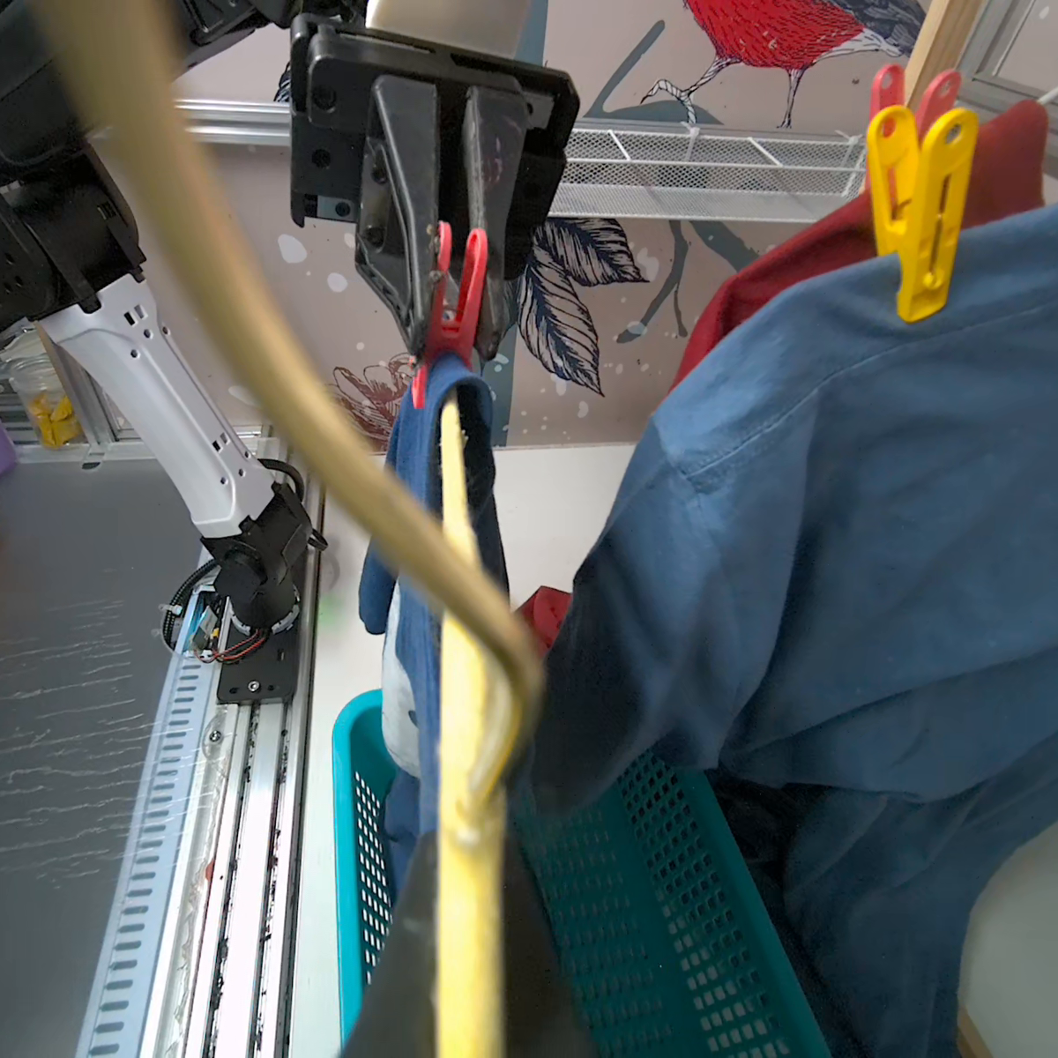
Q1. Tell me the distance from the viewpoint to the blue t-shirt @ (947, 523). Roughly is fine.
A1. Depth: 260 mm.

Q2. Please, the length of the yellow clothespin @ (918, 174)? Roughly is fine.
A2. 51 mm, roughly.

